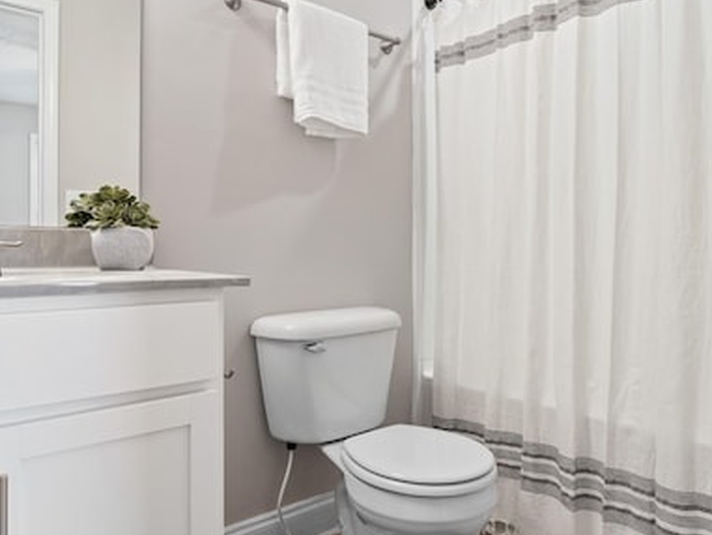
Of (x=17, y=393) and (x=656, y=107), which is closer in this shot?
(x=17, y=393)

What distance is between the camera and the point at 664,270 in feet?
4.93

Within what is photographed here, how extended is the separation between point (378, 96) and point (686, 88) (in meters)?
1.00

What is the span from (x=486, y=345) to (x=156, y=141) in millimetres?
1226

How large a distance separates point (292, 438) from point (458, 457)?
20.2 inches

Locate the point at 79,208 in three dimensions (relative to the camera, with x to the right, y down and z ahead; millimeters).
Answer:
(-681, -146, 1426)

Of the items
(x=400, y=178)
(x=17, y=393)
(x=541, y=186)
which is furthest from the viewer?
(x=400, y=178)

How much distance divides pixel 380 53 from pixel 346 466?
1412 millimetres

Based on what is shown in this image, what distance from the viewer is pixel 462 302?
80.7 inches

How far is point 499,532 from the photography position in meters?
1.99

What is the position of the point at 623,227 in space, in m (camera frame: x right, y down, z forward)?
(0.74, -0.11, 1.61)

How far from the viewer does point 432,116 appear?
2.18m

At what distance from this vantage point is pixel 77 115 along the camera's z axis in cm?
148

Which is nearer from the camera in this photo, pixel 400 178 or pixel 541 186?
pixel 541 186

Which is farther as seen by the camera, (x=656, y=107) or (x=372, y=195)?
(x=372, y=195)

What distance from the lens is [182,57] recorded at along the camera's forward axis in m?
1.60

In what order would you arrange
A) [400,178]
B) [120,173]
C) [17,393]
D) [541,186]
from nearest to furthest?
[17,393]
[120,173]
[541,186]
[400,178]

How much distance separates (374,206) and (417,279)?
337mm

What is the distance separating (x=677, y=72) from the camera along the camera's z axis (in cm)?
147

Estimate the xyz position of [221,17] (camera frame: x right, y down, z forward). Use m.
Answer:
(-0.39, -0.73, 1.67)

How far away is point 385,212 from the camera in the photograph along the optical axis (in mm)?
2118

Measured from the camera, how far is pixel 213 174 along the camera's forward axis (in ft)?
5.50

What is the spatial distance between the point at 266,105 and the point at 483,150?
76 centimetres
